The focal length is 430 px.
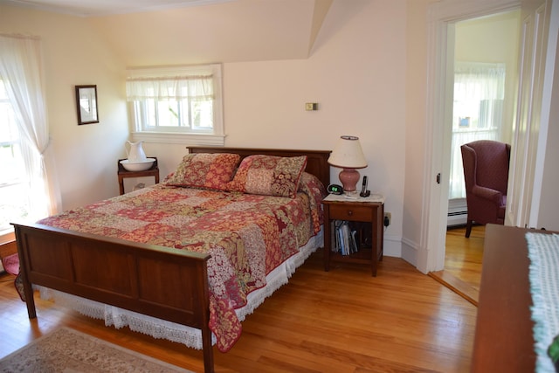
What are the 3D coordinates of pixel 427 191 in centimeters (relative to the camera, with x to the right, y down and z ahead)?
(121, 4, 350)

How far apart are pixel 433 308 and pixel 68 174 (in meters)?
3.53

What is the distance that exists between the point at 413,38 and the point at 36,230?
3139 mm

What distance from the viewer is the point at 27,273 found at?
9.76 ft

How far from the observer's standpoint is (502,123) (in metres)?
4.82

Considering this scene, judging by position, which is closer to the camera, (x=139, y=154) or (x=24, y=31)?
(x=24, y=31)

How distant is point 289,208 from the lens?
11.1 feet

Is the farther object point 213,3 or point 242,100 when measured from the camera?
point 242,100

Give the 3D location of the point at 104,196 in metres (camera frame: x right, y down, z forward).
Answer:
(-1.91, 0.11, 4.69)

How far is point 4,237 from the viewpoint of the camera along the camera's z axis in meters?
3.71

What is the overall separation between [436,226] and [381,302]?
33.9 inches

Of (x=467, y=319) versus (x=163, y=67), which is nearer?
(x=467, y=319)

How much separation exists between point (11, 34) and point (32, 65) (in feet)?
0.92

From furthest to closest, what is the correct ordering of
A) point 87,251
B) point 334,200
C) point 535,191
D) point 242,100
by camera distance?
point 242,100, point 334,200, point 87,251, point 535,191

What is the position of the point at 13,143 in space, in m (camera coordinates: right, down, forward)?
(-2.34, -0.38, 3.78)

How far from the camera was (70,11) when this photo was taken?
403 centimetres

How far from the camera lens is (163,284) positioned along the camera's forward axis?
95.9 inches

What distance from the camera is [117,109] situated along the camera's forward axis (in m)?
4.77

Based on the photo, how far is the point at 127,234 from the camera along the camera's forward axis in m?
2.74

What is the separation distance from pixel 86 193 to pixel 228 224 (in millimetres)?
2276

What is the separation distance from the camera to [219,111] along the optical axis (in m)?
4.46

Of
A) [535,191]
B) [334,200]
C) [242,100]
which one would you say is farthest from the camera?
[242,100]

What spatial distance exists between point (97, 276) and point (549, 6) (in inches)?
112
